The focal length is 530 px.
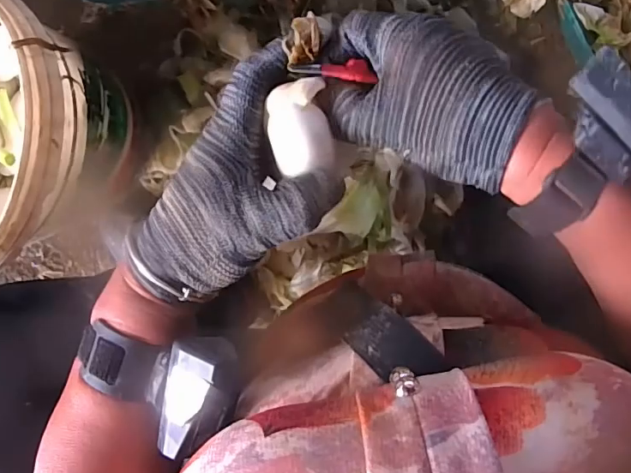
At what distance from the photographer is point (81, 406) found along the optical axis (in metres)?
0.263

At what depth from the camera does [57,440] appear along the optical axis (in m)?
0.265

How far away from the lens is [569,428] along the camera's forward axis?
0.181m

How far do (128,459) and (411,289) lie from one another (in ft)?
0.644

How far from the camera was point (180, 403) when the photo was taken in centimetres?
25.6

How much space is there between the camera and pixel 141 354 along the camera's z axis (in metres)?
0.269

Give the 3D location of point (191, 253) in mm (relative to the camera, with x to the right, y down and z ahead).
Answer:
(-62, 8, 257)

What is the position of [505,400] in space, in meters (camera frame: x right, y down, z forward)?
(0.078, 0.065, 0.198)

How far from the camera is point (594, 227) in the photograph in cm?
23.5

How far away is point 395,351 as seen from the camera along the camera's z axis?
0.258 m

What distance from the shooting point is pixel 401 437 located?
0.627ft

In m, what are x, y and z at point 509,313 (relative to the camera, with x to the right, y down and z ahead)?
(0.128, 0.048, 0.329)

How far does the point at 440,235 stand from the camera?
613 mm
